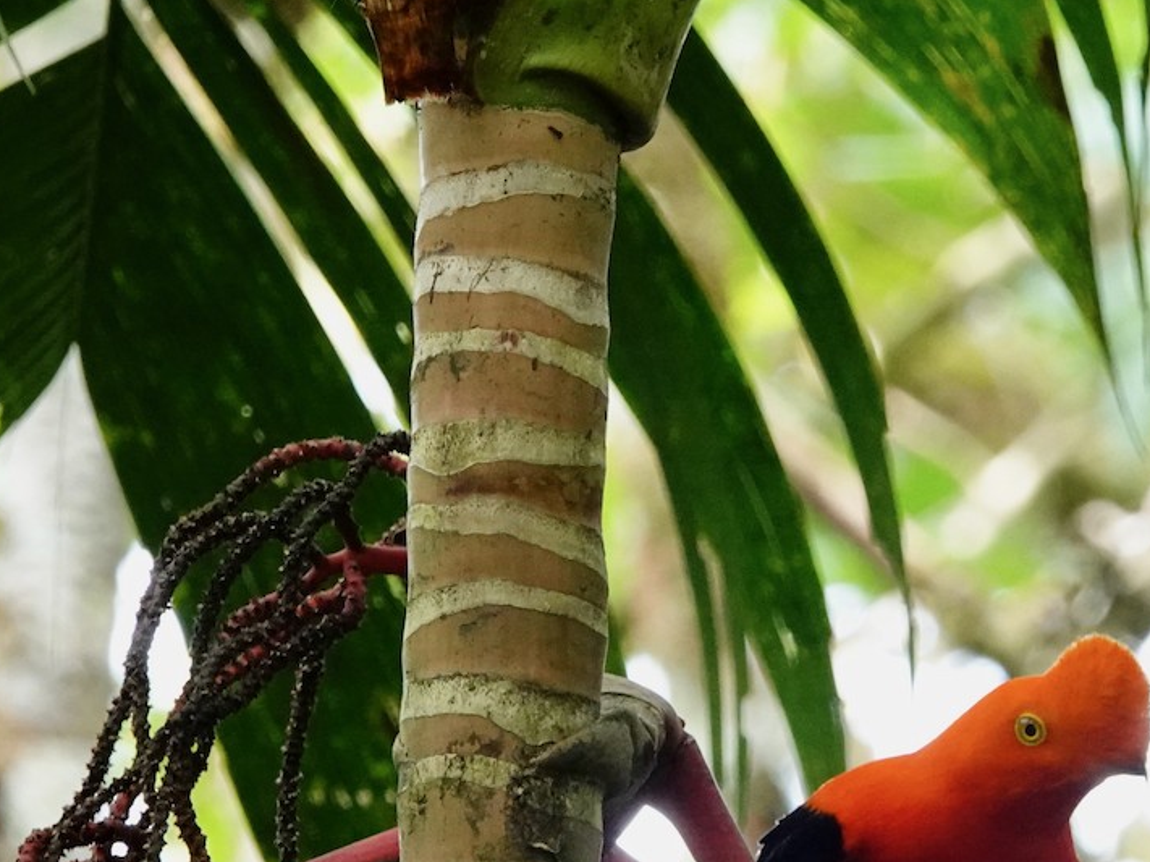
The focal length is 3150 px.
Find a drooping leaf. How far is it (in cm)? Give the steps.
Location: (722, 476)
Edges: (623, 178), (832, 772)
Size in the image = sqrt((832 - 623)**2 + (772 - 178)**2) = 630 px
Actual size ~ 25.0 cm
Depth = focal length * actual size / size in the image = 3150 * 25.0 / 630 = 125.0 cm
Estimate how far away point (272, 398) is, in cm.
125.7
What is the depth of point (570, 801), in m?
0.920
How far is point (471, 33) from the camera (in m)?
0.947
